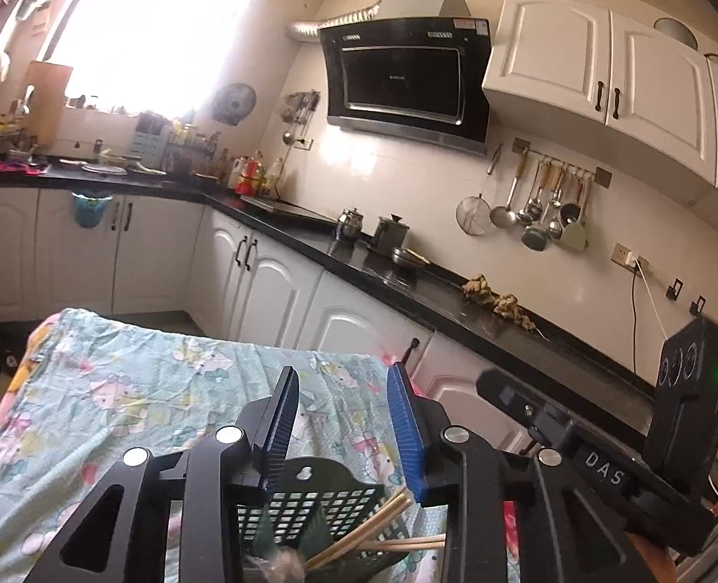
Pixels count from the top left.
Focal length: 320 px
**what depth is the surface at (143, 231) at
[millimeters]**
1155 mm

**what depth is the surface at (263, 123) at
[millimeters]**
1890 mm

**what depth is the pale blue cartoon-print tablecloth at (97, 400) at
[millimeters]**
310 mm

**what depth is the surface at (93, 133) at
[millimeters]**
1091 mm

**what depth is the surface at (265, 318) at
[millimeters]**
1131 mm

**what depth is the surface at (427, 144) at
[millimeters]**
1328 mm

